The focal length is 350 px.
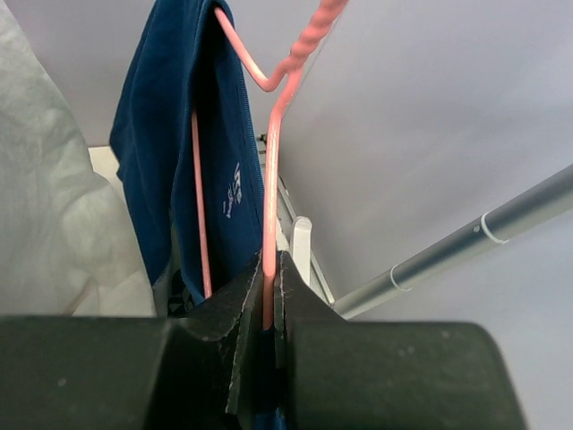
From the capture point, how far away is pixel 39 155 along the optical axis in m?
0.278

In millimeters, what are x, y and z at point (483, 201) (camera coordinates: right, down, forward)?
(209, -20, 370)

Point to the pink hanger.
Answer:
(269, 179)

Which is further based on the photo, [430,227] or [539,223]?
[430,227]

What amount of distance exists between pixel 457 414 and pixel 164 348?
0.029 m

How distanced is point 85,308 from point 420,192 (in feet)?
1.261

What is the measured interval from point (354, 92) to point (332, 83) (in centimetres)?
4.8

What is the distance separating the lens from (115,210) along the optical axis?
37.3 centimetres

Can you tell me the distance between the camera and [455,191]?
0.394m

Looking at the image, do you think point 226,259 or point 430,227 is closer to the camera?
point 226,259

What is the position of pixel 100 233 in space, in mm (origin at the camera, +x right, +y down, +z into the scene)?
(-188, 13, 352)

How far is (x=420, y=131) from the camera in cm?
41.7

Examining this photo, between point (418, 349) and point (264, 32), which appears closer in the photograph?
point (418, 349)

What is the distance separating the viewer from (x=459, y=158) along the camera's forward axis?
382mm

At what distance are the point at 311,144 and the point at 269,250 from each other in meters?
0.492

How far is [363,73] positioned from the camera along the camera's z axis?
47.2 centimetres

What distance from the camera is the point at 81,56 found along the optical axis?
0.393 meters

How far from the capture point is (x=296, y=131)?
61.9cm
